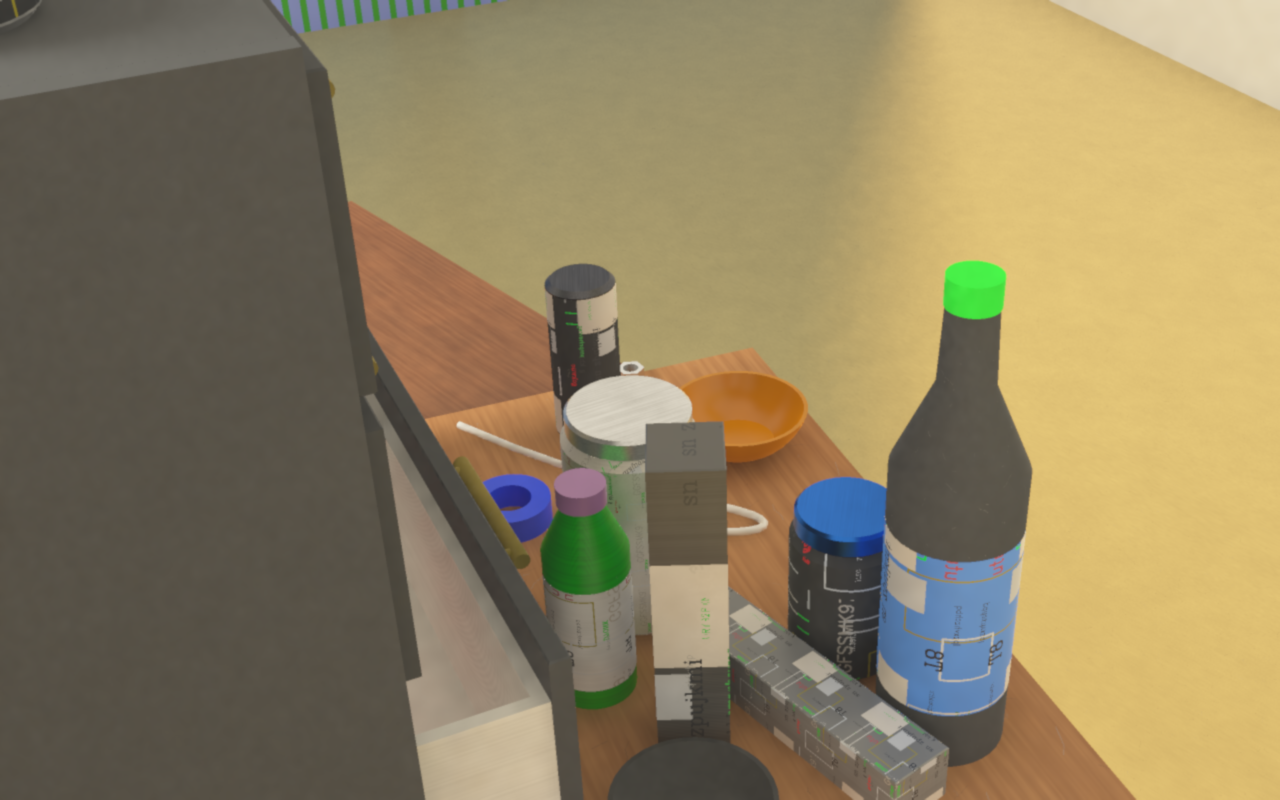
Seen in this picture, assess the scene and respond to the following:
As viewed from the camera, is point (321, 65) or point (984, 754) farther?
point (984, 754)

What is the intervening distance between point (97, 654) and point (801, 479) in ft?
2.041

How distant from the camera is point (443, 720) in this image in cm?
91.1

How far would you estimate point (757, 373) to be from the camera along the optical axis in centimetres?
120.0

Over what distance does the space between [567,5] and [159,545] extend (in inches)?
159.78

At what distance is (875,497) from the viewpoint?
3.021 feet

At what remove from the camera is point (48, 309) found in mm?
538

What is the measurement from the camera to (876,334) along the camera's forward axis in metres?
2.772

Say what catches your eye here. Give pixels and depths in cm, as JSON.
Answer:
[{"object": "can", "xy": [581, 330], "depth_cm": 112.7}, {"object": "jar", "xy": [838, 571], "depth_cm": 89.7}]

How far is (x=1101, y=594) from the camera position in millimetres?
2133

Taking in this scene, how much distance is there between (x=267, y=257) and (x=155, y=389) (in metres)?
0.065

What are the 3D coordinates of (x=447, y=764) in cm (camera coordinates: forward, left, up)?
(75.2, 9.5, -17.9)

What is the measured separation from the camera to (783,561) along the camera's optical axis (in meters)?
1.052

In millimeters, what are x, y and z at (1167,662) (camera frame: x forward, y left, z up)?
(2011, -695, -346)

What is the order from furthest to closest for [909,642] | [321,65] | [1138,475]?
[1138,475], [909,642], [321,65]

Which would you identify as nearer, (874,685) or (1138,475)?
(874,685)

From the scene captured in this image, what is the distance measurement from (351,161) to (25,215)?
10.199 feet

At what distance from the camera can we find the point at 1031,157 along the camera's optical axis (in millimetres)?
3410
